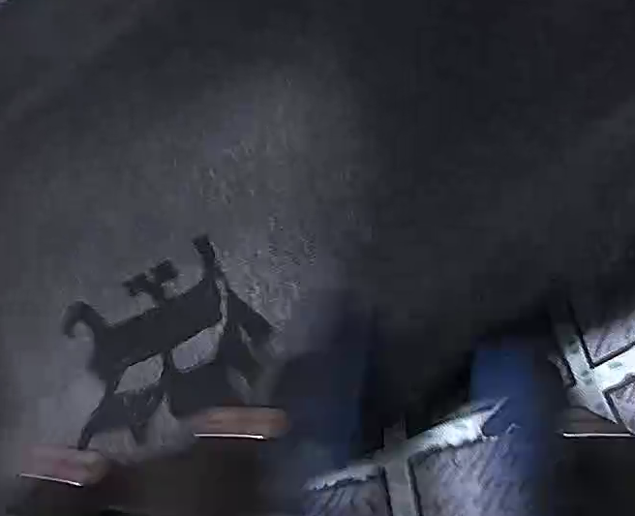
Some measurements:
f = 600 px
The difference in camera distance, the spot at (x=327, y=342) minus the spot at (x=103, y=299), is -0.038 m.
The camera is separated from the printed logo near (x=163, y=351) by 0.152 m.
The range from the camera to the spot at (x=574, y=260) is 0.110 m.
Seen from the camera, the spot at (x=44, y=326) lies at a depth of 0.176 m.
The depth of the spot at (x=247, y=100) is 0.165 m.
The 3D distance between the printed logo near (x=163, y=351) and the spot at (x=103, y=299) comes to 0.030 m.
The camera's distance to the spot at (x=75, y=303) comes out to 0.173 m.
